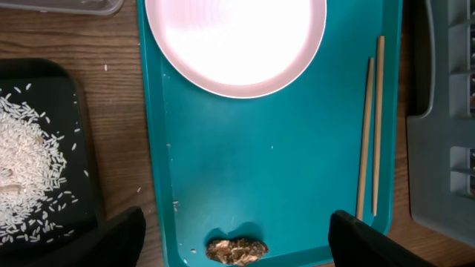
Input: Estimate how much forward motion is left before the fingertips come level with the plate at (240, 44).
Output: 8.1 in forward.
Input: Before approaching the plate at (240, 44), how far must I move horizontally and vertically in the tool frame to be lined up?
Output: In the gripper's own frame, pointing the fingers straight at the plate at (240, 44) calls for a shift of 0.1 in right and 1.7 in up.
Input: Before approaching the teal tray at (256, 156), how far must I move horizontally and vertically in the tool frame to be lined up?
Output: To line the gripper up with the teal tray at (256, 156) in its own frame, it should move 0.9 in right and 3.1 in down.
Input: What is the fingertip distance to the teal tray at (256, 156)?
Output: The fingertips are 7.6 in from the teal tray at (256, 156).
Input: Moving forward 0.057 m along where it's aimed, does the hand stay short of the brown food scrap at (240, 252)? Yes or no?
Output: yes
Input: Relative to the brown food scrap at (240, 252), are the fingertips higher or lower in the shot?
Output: In the shot, the fingertips appear higher than the brown food scrap at (240, 252).
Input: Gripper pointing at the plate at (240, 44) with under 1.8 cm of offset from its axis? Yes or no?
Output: no
